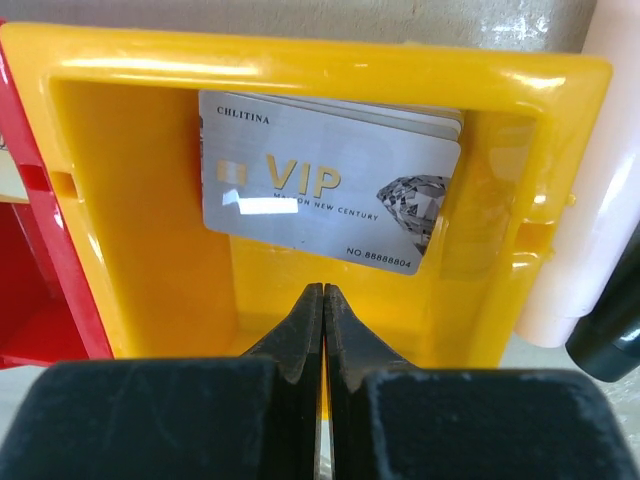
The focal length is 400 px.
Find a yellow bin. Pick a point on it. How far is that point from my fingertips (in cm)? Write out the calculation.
Where the fingertips would meet: at (324, 293), depth ≈ 14.9 cm
Yellow bin: at (181, 289), depth ≈ 14.9 cm
Forward = object depth - fingertip depth = 14.9 - 14.9 = 0.0 cm
Right of the fingertips ≈ -5.4 cm
Down from the fingertips ≈ -0.1 cm
Total distance = √(forward² + right² + down²) = √(0.0² + (-5.4)² + (-0.1)²) = 5.4 cm
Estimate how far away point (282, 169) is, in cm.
13.8
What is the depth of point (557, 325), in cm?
15.5
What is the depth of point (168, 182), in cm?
13.0
